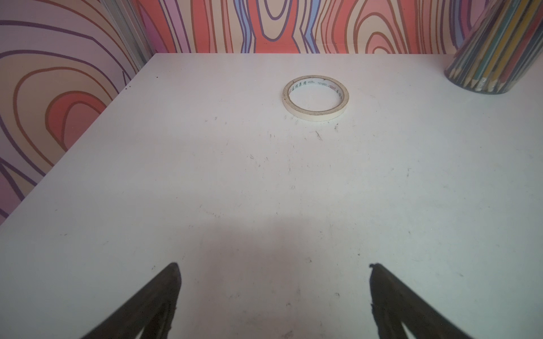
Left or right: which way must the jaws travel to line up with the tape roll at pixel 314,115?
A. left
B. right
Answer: B. right
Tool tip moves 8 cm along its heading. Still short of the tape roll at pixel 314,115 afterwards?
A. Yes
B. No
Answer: A. Yes
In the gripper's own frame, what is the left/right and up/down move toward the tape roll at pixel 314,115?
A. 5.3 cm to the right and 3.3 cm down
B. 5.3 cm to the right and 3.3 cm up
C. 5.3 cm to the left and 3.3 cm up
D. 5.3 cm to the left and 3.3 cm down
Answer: B. 5.3 cm to the right and 3.3 cm up
